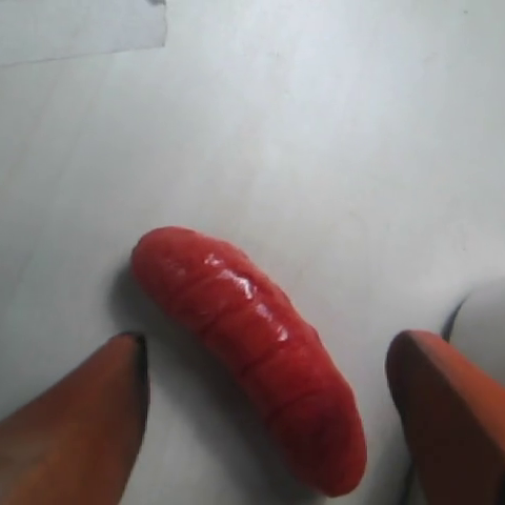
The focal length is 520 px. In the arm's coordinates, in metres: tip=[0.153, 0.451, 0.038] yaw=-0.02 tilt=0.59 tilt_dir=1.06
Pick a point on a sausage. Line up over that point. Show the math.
Sausage: at (201, 279)
Spot straight below the gripper: (253, 359)
Error right in the image ≈ -0.014 m
Error up in the image ≈ 0.022 m
Image right, in the arm's axes = (cos(yaw), sin(yaw)) = (cos(-0.02), sin(-0.02)) = (1.000, -0.020)
Image up, in the arm's axes = (-sin(yaw), cos(yaw)) = (0.020, 1.000)
Move = error right · image right + error up · image up = -0.014 · (1.000, -0.020) + 0.022 · (0.020, 1.000) = (-0.014, 0.022) m
Goal = tip + move = (0.153, 0.451) + (-0.014, 0.022) = (0.139, 0.473) m
Distance to move = √((-0.014)² + 0.022²) = 0.026 m
Lined up to begin with (within 0.02 m)? 0.026 ≥ 0.02, so no
